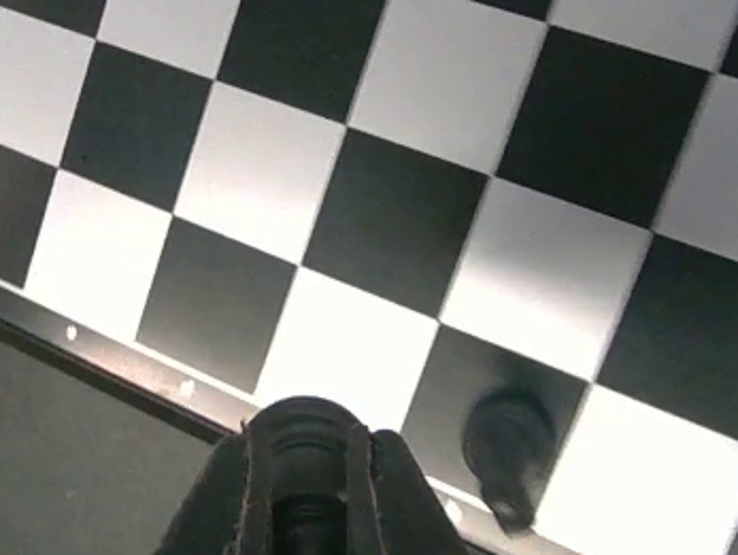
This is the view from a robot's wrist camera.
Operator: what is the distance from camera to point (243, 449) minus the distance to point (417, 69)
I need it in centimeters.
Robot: Roughly -8.2 centimeters
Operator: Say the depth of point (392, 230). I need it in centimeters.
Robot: Roughly 17.4 centimeters
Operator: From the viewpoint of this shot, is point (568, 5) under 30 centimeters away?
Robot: Yes
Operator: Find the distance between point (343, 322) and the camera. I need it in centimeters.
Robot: Roughly 17.8 centimeters
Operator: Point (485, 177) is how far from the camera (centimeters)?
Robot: Roughly 16.8 centimeters
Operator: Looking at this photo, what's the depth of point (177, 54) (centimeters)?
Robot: Roughly 17.8 centimeters
